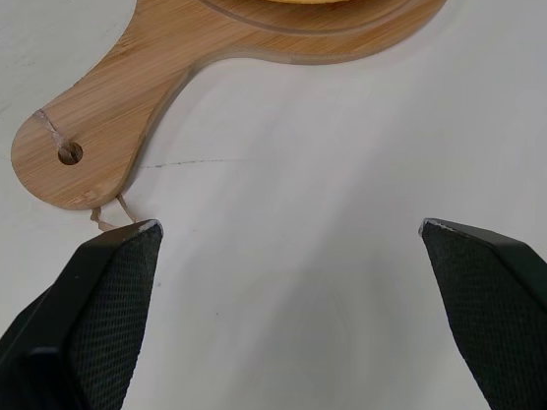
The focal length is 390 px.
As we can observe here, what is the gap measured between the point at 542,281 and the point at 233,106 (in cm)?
13.4

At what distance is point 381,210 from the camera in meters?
0.173

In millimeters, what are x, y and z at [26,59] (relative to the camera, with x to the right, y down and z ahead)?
(-107, -63, 162)

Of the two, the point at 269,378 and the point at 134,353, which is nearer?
the point at 134,353

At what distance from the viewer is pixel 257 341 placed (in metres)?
0.154

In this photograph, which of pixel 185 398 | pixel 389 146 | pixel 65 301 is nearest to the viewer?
pixel 65 301

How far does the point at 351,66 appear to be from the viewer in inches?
7.25

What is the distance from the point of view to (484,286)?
0.078m

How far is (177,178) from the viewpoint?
0.528ft

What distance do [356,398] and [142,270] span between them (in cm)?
11.0

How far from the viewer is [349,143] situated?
0.177 metres

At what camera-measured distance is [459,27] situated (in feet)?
0.651

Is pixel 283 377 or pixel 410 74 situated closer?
pixel 283 377

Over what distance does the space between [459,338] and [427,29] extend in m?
0.165

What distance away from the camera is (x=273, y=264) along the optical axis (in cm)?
16.1

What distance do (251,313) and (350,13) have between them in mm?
143

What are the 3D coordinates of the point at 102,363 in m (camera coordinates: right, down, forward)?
(-0.029, 0.027, 0.066)

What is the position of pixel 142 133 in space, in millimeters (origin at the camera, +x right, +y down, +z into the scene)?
(-53, -29, 154)

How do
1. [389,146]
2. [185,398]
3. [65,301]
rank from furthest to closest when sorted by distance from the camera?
[389,146], [185,398], [65,301]

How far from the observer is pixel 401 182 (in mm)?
177

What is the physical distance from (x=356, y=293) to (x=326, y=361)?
0.030 m

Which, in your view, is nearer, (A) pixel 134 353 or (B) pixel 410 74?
(A) pixel 134 353

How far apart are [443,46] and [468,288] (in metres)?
0.154
